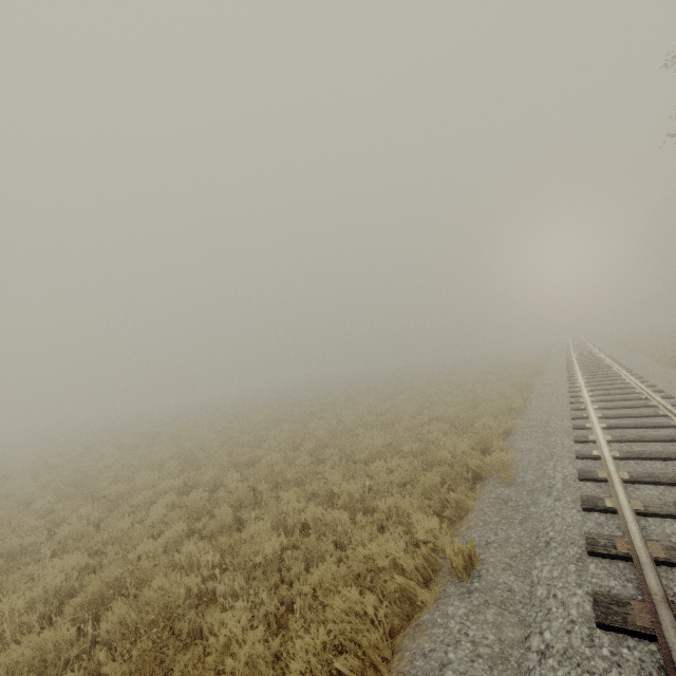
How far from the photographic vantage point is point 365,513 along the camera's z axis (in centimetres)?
711

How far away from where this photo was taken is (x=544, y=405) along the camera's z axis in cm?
1216

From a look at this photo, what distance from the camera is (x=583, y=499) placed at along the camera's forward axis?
4.91m

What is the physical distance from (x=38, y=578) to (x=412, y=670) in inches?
290

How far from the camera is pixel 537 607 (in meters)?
3.33

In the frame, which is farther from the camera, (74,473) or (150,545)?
(74,473)

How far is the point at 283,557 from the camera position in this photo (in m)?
5.80

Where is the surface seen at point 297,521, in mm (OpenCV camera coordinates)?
(-811, 3653, 6738)

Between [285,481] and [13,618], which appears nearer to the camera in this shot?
[13,618]

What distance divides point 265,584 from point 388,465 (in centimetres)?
462

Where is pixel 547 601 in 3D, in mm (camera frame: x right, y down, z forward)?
(2066, 2596, 3330)

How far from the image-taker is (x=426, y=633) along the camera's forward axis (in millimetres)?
3354

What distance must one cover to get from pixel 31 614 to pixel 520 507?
7.44 metres

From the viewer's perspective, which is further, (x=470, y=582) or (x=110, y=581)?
(x=110, y=581)

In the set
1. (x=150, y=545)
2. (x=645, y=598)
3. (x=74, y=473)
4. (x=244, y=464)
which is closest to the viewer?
(x=645, y=598)

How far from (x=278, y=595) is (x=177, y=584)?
1632 mm

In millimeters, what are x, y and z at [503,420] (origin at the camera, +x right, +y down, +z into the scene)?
(5555, 2787, 11359)

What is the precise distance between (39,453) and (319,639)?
2635 centimetres

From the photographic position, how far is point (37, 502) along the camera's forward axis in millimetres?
10672

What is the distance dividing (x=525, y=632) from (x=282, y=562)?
354cm

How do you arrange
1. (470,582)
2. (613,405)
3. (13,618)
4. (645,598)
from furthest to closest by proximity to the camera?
(613,405) → (13,618) → (470,582) → (645,598)

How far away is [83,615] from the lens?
15.8ft
